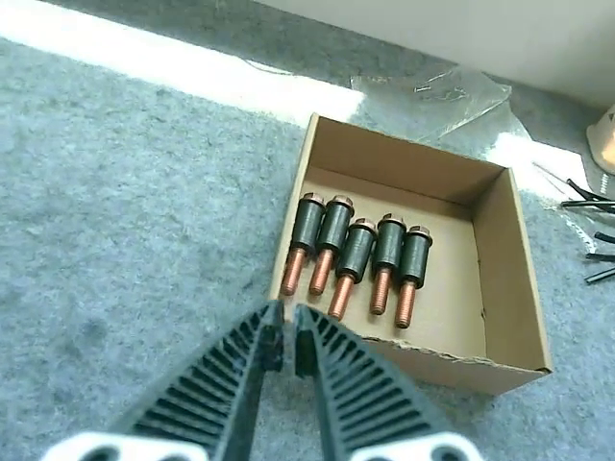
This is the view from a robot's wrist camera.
For the cardboard box at (504, 270) versus the point at (219, 87), closer to the camera is the cardboard box at (504, 270).
For the point at (369, 267) versus the point at (274, 429), closer to the camera is the point at (274, 429).
For the point at (105, 270) versus the point at (133, 136), closer to the camera is the point at (105, 270).
The distance from the point at (219, 87) to the cardboard box at (504, 270) is 27 cm.
Taking depth into account, the point at (274, 429) and the point at (356, 226) are 13 cm apart.
The camera sees the point at (356, 226) at a depth of 29 cm.
The point at (369, 267) and the point at (105, 270) sit about 16 cm from each other.
